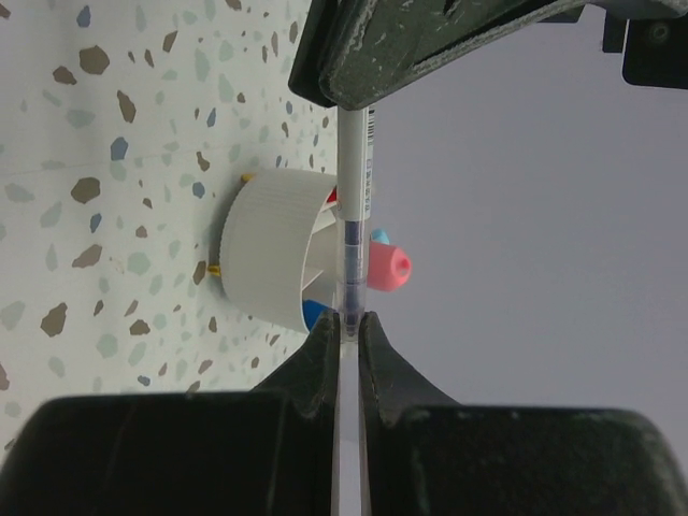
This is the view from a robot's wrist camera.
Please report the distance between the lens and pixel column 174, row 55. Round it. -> 28 centimeters
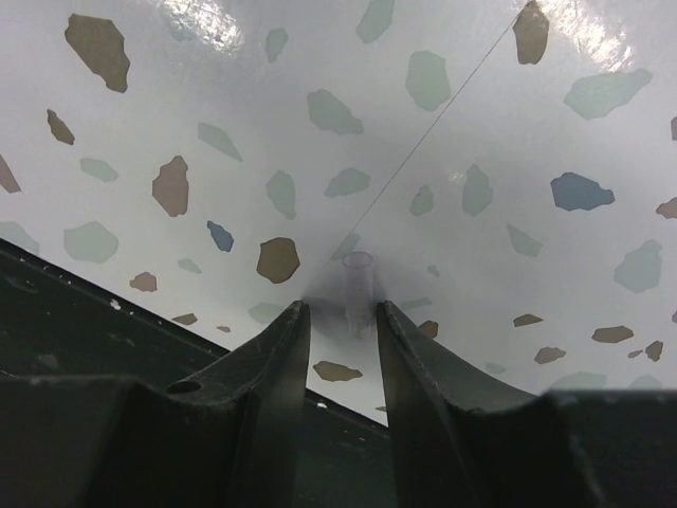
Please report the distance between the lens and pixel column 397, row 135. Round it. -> 12 centimeters
